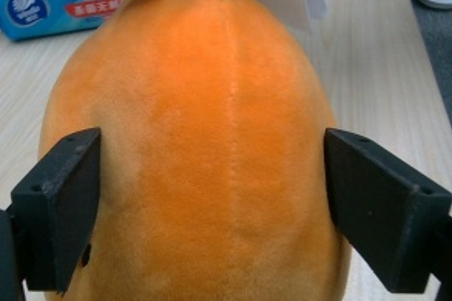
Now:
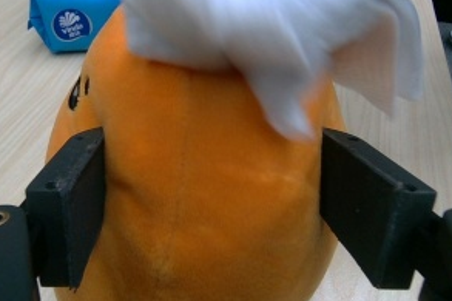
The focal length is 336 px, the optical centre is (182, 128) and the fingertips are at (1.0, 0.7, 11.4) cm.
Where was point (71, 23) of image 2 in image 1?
[27, 7]
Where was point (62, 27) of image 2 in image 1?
[17, 11]
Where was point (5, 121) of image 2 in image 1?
out of view
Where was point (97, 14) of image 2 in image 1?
out of view
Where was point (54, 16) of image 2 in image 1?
[7, 0]
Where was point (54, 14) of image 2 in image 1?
out of view
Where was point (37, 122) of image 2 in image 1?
[2, 113]
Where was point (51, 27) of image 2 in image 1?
[6, 12]
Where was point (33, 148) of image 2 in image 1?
out of view
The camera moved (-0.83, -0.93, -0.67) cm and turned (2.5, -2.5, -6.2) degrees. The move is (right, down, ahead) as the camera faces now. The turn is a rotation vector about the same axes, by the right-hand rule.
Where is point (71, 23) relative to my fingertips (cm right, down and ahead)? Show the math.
In image 1: (27, 7)
Lens distortion: small
With the camera's turn undone = (27, 7) rotated by (-2.5, 2.5, 6.2) degrees = (59, 11)
Disparity in x = 59 − 71 = -12 px
Pixels from centre = 59 − 182 = -123 px
Depth = (focal length × move right − pixels from centre × move ahead) / disparity = (336 × (-0.83) − (-123) × (-0.67)) / (-12) = (-278.88 − 82.41) / (-12) = -361.29 / (-12) = 30.1 cm
Right of the camera = (x − centre x) × depth / focal length = (71 − 182) × 30.1 / 336 = -9.9 cm
Down from the camera = (y − centre y) × depth / focal length = (23 − 128) × 30.1 / 336 = -9.4 cm
Offset = (right, down, depth) − fingertips = (-9.9, -9.4, 30.1) − (1.0, 0.7, 11.4) = (-10.9, -10.1, 18.7) cm
Would the fingertips close on that exact spot? no
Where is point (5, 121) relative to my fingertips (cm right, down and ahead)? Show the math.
In image 1: out of view, so can't triangulate
Depth by eye ≈ 26.3 cm
Right of the camera = (x − centre x) × depth / focal length = (5 − 182) × 26.3 / 336 = -13.9 cm
Down from the camera = (y − centre y) × depth / focal length = (121 − 128) × 26.3 / 336 = -0.5 cm
Offset = (right, down, depth) − fingertips = (-13.9, -0.5, 26.3) − (1.0, 0.7, 11.4) = (-14.9, -1.2, 14.9) cm
Would the fingertips close on that exact spot? no
